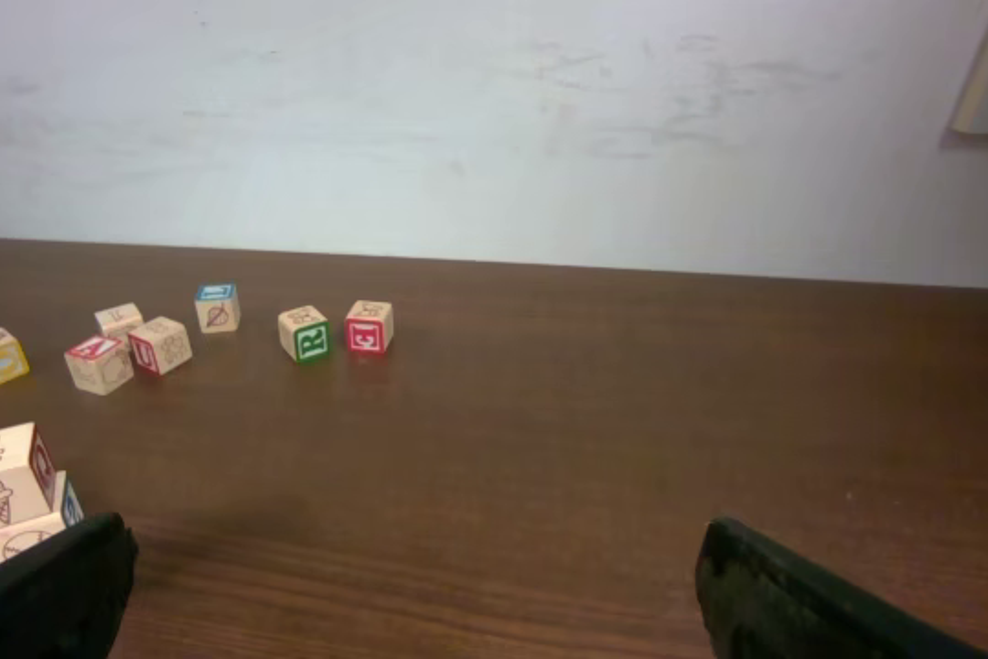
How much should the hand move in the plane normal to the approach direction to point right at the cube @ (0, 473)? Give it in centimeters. left 16 centimeters, down 8 centimeters
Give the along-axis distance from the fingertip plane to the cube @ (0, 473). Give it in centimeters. 11 centimeters
